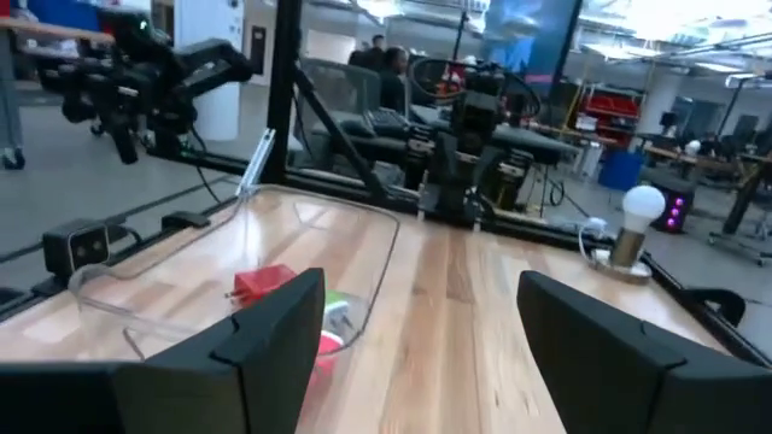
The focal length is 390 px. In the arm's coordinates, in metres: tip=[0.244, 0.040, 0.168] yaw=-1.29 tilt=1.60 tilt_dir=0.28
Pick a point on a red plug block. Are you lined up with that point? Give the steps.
Red plug block: pixel (256, 282)
Where the gripper would land, going straight down: below the image
Gap right in the image ≈ -0.116 m
Gap up in the image ≈ 0.250 m
Image right, in the arm's axes = (cos(yaw), sin(yaw)) = (cos(-1.29), sin(-1.29)) = (0.277, -0.961)
Image up, in the arm's axes = (-sin(yaw), cos(yaw)) = (0.961, 0.277)
Move = gap right · image right + gap up · image up = -0.116 · (0.277, -0.961) + 0.250 · (0.961, 0.277) = (0.208, 0.181) m
Target = tip + move = (0.244, 0.040) + (0.208, 0.181) = (0.452, 0.221) m
Length of the move = √(0.208² + 0.181²) = 0.276 m
Lined up (within 0.02 m)? 0.276 ≥ 0.02, so no
